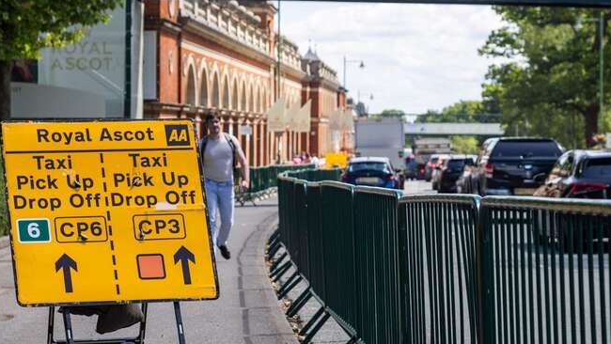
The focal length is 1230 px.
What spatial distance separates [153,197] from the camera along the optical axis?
23.3 ft

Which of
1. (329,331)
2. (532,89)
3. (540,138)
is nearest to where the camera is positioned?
(329,331)

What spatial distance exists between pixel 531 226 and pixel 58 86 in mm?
31966

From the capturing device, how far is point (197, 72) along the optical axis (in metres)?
54.9

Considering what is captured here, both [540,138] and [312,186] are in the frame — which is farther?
[540,138]

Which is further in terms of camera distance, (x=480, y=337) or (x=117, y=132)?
(x=117, y=132)

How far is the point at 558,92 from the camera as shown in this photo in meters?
60.5

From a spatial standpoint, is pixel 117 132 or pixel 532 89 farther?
pixel 532 89

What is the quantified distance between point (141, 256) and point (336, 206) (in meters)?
2.16

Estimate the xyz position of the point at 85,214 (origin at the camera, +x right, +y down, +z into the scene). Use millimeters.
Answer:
(-1259, 244, 7016)

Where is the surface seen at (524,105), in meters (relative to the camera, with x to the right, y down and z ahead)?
(10.94, -3.32, 61.44)

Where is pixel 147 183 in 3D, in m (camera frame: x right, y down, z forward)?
(-0.92, 0.07, 7.14)

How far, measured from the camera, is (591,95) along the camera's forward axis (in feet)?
201

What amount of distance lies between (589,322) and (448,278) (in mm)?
1749

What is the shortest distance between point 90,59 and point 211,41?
2522cm

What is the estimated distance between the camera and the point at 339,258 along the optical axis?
8.61 metres

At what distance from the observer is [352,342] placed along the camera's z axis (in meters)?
7.66

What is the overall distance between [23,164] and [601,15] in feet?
175

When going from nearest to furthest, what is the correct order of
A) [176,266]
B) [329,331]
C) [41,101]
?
[176,266] < [329,331] < [41,101]

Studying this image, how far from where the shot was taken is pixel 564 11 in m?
60.2

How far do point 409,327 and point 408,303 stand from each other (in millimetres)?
122

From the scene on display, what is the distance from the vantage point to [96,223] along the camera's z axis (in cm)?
702

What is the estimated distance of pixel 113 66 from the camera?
32088 mm
